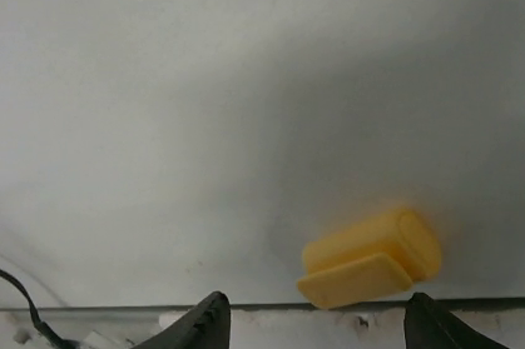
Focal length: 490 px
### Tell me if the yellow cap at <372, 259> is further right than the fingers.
yes

